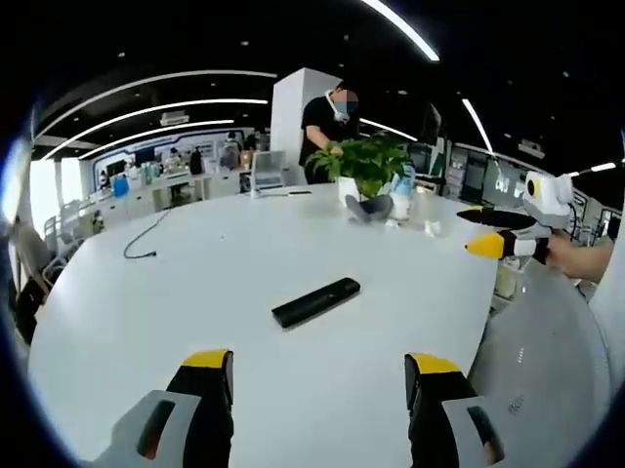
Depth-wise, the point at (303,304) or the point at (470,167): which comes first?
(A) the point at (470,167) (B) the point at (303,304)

(B) the point at (303,304)

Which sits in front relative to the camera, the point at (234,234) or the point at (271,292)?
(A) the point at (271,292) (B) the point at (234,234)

(A) the point at (271,292)

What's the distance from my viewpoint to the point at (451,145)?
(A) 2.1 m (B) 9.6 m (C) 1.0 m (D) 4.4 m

(D) 4.4 m

